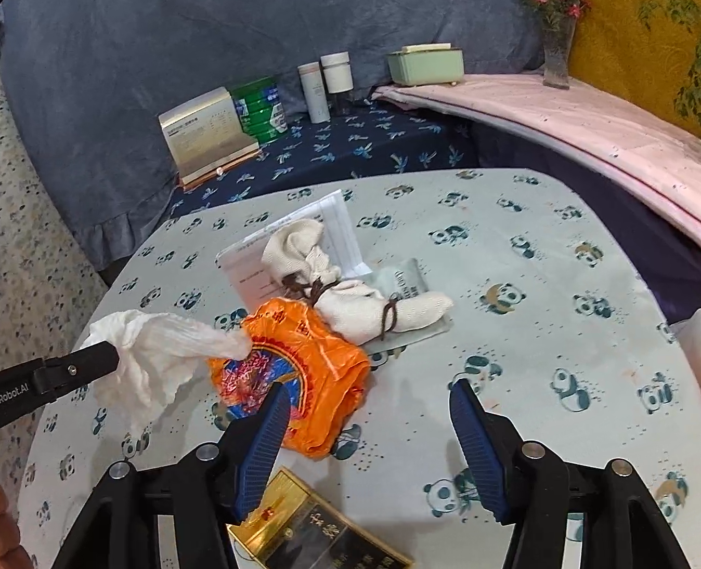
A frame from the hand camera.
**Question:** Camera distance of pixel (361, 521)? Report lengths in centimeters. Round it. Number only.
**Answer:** 14

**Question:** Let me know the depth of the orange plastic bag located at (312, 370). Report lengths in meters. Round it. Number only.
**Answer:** 0.18

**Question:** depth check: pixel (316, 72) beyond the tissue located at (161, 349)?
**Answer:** yes

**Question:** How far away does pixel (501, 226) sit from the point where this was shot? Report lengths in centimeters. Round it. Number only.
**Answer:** 29

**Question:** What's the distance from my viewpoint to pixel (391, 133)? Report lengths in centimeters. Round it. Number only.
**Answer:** 67

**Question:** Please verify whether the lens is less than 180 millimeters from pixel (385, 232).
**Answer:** no

